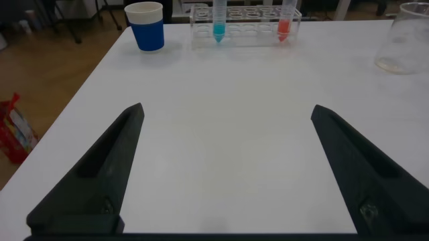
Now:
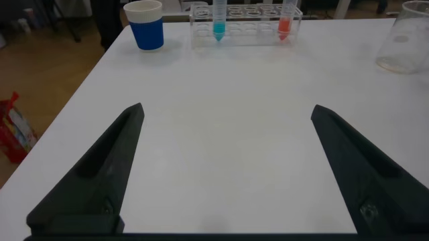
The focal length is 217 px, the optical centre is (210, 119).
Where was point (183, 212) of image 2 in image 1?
[183, 212]
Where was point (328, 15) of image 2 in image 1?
[328, 16]
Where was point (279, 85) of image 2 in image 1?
[278, 86]
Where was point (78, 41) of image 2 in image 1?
[79, 43]
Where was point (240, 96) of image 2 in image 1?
[240, 96]
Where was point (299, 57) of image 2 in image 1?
[299, 58]
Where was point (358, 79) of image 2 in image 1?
[358, 80]
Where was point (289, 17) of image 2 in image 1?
[288, 19]
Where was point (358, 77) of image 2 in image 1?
[358, 78]
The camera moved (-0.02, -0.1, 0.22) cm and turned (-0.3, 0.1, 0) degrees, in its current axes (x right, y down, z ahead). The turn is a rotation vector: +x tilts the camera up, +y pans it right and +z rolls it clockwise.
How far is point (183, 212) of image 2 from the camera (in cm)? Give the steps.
In image 1: (183, 212)
Lens distortion: small
With the camera's turn undone = (183, 212) rotated by (0.3, -0.1, 0) degrees = (183, 211)
Disparity in y = 211 - 212 = -1 px, too small to triangulate
Depth by eye ≈ 22.6 cm
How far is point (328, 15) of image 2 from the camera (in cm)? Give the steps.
In image 1: (328, 16)
Lens distortion: small
With the camera's turn undone = (328, 16) rotated by (0.3, -0.1, 0) degrees = (328, 15)
Disparity in x = 328 - 328 = 0 px, too small to triangulate
Depth by eye ≈ 273.0 cm
